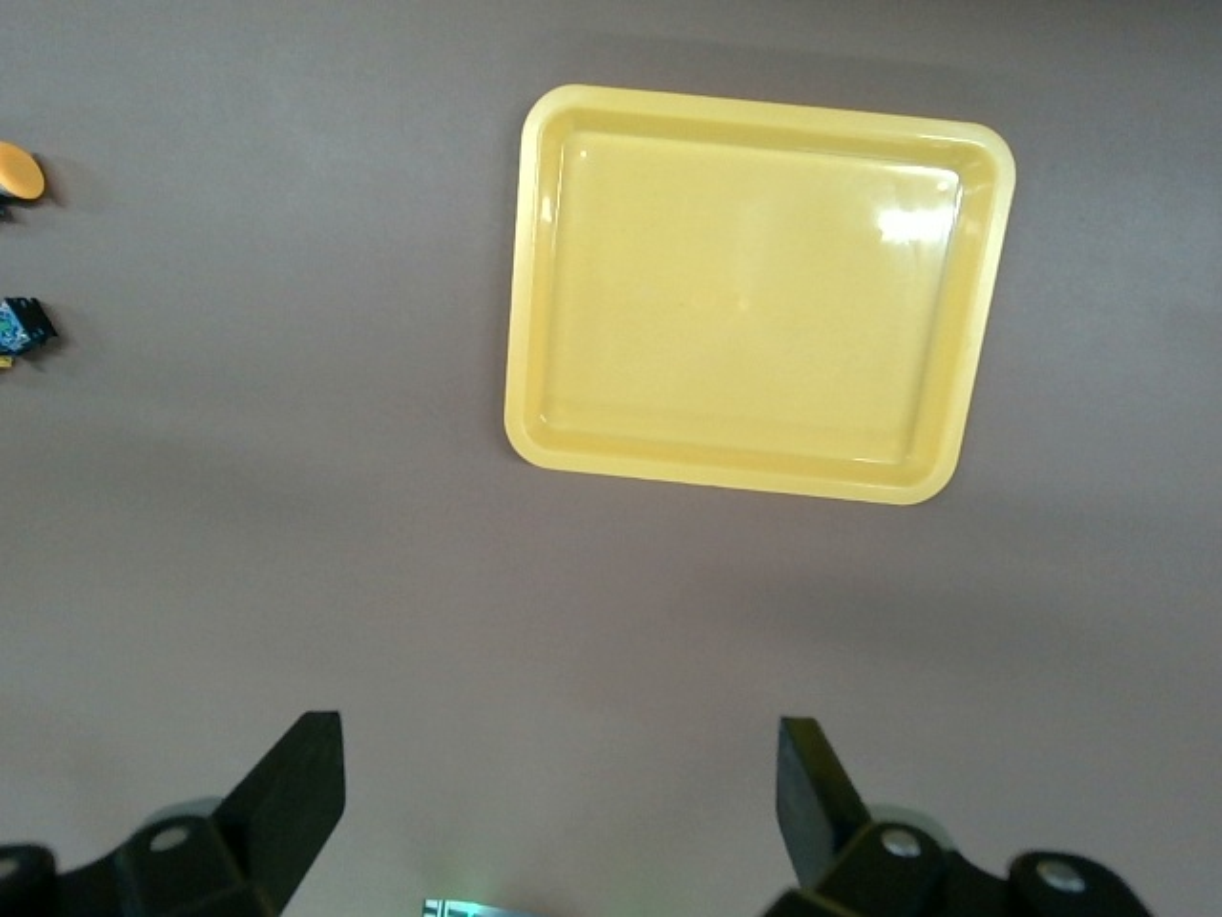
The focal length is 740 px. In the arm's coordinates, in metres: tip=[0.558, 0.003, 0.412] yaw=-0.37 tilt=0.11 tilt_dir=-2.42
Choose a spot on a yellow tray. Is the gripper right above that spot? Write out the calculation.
Yellow tray: pixel (753, 281)
Going straight down, the gripper lands at: (623, 425)
Offset right in the picture ≈ 0.096 m
Offset up in the picture ≈ 0.107 m
Picture right, in the arm's axes = (cos(yaw), sin(yaw)) = (cos(-0.37), sin(-0.37)) = (0.932, -0.362)
Picture up, in the arm's axes = (-sin(yaw), cos(yaw)) = (0.362, 0.932)
Move = offset right × picture right + offset up × picture up = 0.096 × (0.932, -0.362) + 0.107 × (0.362, 0.932) = (0.128, 0.065) m
Goal = tip + move = (0.558, 0.003) + (0.128, 0.065) = (0.686, 0.068) m
Length of the move = √(0.128² + 0.065²) = 0.144 m
Lined up (within 0.02 m)? 0.144 ≥ 0.02, so no
